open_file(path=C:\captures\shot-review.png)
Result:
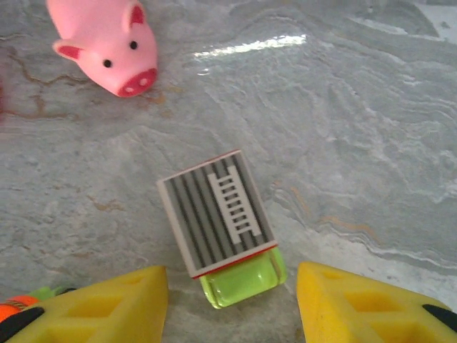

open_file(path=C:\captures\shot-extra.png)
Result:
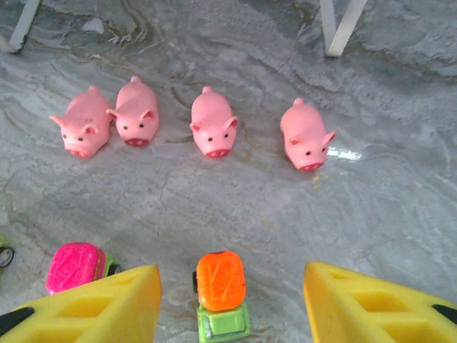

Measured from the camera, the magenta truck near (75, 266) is 15 cm away.
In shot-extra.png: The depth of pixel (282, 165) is 21 cm.
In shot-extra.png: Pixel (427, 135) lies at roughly 22 cm from the camera.
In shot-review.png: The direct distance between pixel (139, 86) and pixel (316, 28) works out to 8 cm.
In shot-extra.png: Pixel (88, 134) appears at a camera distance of 19 cm.
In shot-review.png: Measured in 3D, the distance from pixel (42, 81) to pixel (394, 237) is 16 cm.
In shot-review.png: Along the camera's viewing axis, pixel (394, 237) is 11 cm out.
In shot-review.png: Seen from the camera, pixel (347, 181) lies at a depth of 11 cm.
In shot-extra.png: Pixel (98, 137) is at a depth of 20 cm.
